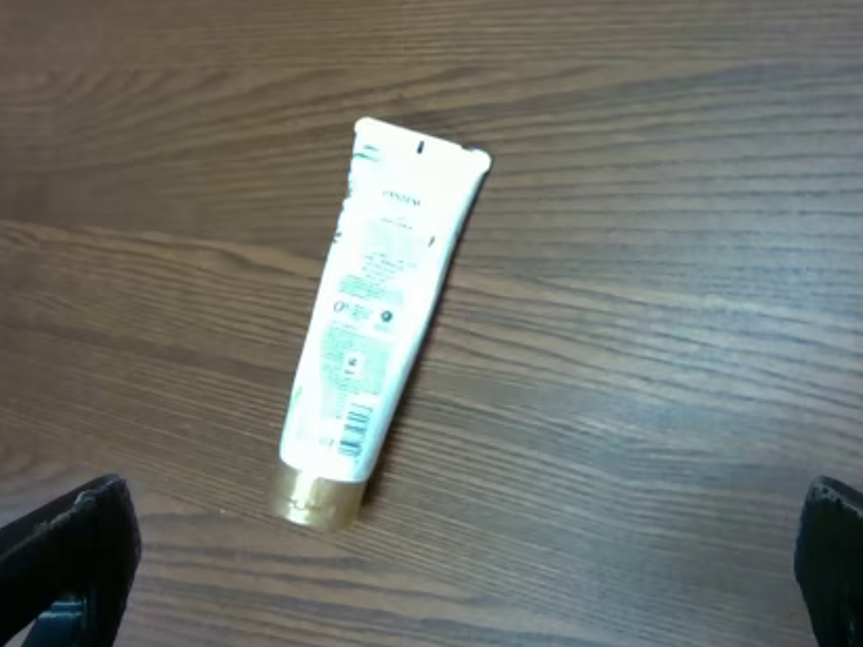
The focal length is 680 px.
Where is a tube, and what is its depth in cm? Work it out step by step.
Pixel: (416, 175)
Endpoints: (311, 525), (426, 134)
Span in the image = sqrt((426 - 311)^2 + (525 - 134)^2) = 408 px
Physical span: about 21.5 cm
Depth = focal length * physical span / span in the image = 680 * 21.5 / 408 = 35.8 cm
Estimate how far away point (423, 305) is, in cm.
36.7
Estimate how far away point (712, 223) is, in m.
0.334
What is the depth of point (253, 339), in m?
0.421
